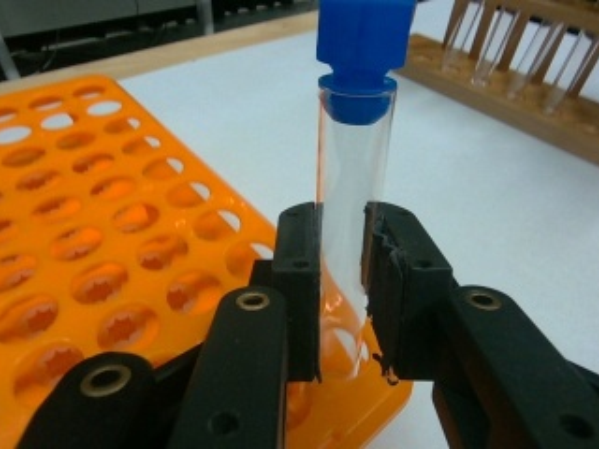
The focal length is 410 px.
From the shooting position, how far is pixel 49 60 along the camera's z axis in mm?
1727

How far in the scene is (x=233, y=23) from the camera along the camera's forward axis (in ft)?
7.072

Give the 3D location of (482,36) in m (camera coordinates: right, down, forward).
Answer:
(0.161, -0.166, 0.355)

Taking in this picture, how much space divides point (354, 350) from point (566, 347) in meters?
0.137

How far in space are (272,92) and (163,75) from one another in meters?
0.097

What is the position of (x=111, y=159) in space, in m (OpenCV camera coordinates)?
(-0.086, -0.029, 0.186)

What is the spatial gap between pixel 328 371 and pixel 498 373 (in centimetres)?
5.3

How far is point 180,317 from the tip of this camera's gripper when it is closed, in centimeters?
5.5

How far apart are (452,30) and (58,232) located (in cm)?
36.8

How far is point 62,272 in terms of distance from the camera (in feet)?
0.451

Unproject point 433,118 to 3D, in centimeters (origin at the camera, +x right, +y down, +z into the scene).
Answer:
(10.6, -8.4, 31.9)

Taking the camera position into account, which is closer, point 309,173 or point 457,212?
point 457,212

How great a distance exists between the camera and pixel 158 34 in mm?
1992

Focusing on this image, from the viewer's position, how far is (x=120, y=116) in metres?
0.211

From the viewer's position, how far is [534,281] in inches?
8.08

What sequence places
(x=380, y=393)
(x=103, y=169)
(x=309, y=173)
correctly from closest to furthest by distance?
(x=380, y=393) → (x=103, y=169) → (x=309, y=173)

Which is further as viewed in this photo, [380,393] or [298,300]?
[380,393]

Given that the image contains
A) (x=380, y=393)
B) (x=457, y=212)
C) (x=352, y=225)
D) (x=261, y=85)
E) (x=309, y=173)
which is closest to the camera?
(x=352, y=225)

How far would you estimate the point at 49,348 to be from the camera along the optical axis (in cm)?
11.8

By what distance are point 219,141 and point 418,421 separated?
0.212 m

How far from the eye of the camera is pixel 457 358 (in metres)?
0.069

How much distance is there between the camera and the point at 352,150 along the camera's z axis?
67 mm

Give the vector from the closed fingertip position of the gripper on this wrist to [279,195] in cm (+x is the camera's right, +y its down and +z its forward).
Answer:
(-2.3, -2.5, 13.1)

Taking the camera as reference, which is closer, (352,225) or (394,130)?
(352,225)

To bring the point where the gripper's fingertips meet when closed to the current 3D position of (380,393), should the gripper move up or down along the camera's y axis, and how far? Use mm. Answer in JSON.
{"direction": "down", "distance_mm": 36}

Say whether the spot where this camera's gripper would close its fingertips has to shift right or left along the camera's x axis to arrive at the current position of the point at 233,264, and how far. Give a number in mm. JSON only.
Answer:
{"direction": "left", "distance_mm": 35}

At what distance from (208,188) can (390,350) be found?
11.5 centimetres
